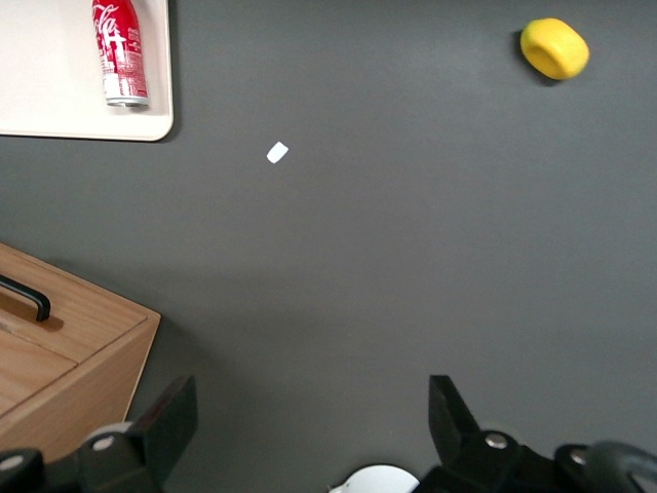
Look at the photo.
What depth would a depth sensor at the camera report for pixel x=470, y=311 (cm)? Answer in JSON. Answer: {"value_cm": 59.1}
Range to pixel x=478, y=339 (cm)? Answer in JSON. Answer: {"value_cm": 59.9}
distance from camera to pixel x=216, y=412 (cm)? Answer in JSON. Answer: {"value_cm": 65.8}
